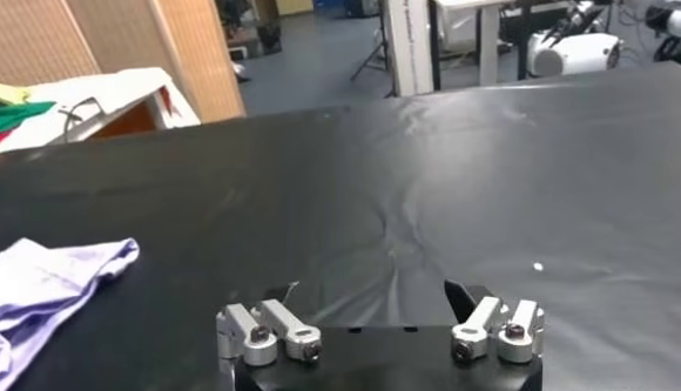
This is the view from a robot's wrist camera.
The distance between the lens and point (179, 199) is 48.2 cm.
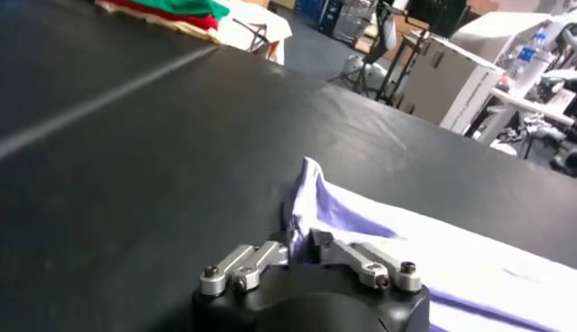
The distance between the lens and point (505, 149) is 259.9 cm.
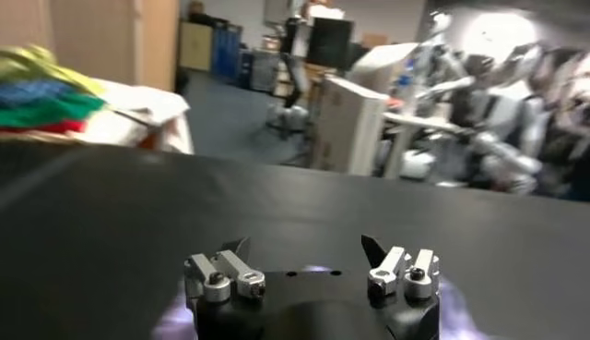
The distance between the lens and point (448, 55) is 260.7 cm.
